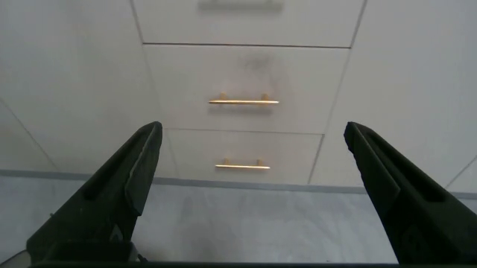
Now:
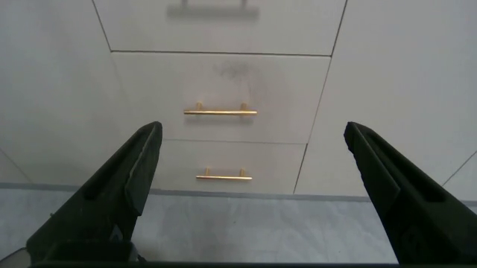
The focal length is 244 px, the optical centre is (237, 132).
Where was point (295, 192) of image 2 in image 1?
[310, 182]
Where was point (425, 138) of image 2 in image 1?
[439, 131]
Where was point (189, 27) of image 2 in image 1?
[218, 20]
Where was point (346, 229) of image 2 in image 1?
[359, 220]
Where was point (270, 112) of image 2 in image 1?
[289, 102]
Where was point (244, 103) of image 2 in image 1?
[265, 93]
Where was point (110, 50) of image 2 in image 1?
[142, 42]
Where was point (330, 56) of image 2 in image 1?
[349, 48]
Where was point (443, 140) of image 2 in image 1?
[457, 133]
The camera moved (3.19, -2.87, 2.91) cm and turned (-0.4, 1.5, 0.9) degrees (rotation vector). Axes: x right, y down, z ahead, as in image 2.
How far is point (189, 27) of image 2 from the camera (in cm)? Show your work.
In image 1: (218, 20)
Lens distortion: small
With the camera's turn undone = (218, 20) rotated by (0.4, -1.5, -0.9) degrees = (210, 18)
Disparity in x = 210 - 189 = 21 px
Pixels from centre = 210 - 237 = -27 px
Depth = (focal length * move right - pixels from centre * move ahead) / disparity = (244 * 3.19 - (-27) * 2.91) / 21 = (778.36 - (-78.57)) / 21 = 856.93 / 21 = 40.8 cm
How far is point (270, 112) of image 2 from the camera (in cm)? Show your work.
In image 1: (289, 102)
Lens distortion: small
With the camera's turn undone = (289, 102) rotated by (0.4, -1.5, -0.9) degrees = (282, 100)
Disparity in x = 282 - 270 = 12 px
Pixels from centre = 282 - 237 = 45 px
Depth = (focal length * move right - pixels from centre * move ahead) / disparity = (244 * 3.19 - 45 * 2.91) / 12 = (778.36 - 130.95) / 12 = 647.41 / 12 = 54.0 cm
